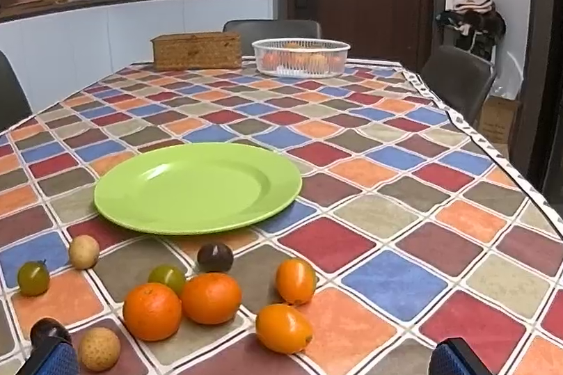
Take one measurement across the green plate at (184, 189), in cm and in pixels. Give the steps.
Actual size ≈ 21.9 cm
Edges: (93, 198), (300, 179)
Size in the image = √((300 - 93)² + (198 - 179)²) = 208 px
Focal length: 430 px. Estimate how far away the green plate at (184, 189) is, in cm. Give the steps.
Depth = focal length × actual size / size in the image = 430 × 21.9 / 208 = 45.3 cm
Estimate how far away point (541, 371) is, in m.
0.230
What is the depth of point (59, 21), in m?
1.613
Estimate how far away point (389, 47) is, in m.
2.450
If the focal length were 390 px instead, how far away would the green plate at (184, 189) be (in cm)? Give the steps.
Depth = focal length × actual size / size in the image = 390 × 21.9 / 208 = 41.1 cm
